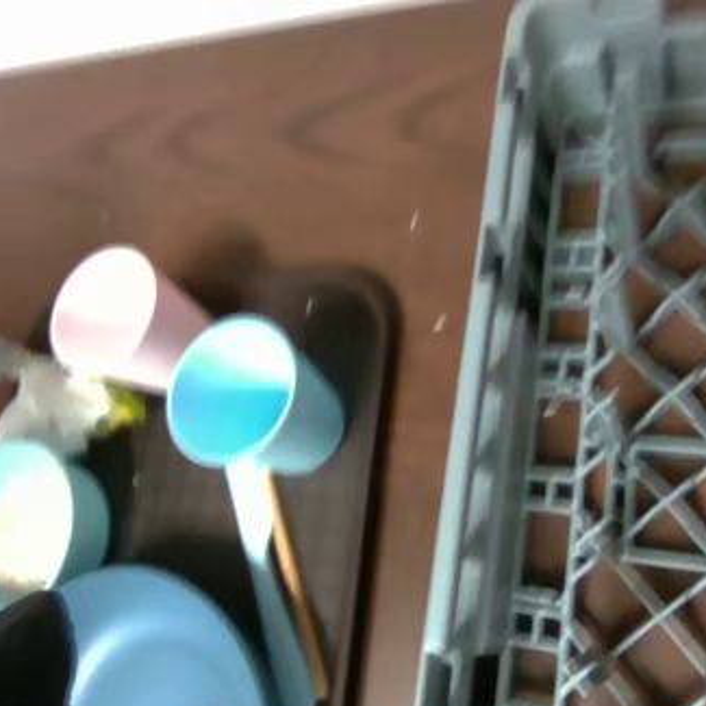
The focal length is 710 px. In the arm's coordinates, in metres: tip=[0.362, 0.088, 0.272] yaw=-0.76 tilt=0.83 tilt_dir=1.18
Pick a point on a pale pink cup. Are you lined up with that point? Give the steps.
Pale pink cup: at (109, 324)
Where the gripper would land if it went straight down: (616, 633)
Error right in the image: about -0.280 m
Error up in the image: about 0.177 m
Image right, in the arm's axes = (cos(yaw), sin(yaw)) = (cos(-0.76), sin(-0.76)) = (0.725, -0.689)
Image up, in the arm's axes = (-sin(yaw), cos(yaw)) = (0.689, 0.725)
Move = error right * image right + error up * image up = -0.280 * (0.725, -0.689) + 0.177 * (0.689, 0.725) = (-0.081, 0.321) m
Goal = tip + move = (0.362, 0.088) + (-0.081, 0.321) = (0.281, 0.409) m
Length of the move = sqrt((-0.081)^2 + 0.321^2) = 0.331 m
Lined up (within 0.02 m)? 0.331 >= 0.02, so no
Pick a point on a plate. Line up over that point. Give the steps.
Plate: at (166, 674)
Where the gripper would land if it went straight down: (616, 633)
Error right in the image: about -0.263 m
Error up in the image: about -0.027 m
Image right, in the arm's axes = (cos(yaw), sin(yaw)) = (cos(-0.76), sin(-0.76)) = (0.725, -0.689)
Image up, in the arm's axes = (-sin(yaw), cos(yaw)) = (0.689, 0.725)
Move = error right * image right + error up * image up = -0.263 * (0.725, -0.689) + (-0.027) * (0.689, 0.725) = (-0.209, 0.162) m
Goal = tip + move = (0.362, 0.088) + (-0.209, 0.162) = (0.153, 0.250) m
Length of the move = sqrt((-0.209)^2 + 0.162^2) = 0.264 m
Lined up already (within 0.02 m)? 0.264 >= 0.02, so no
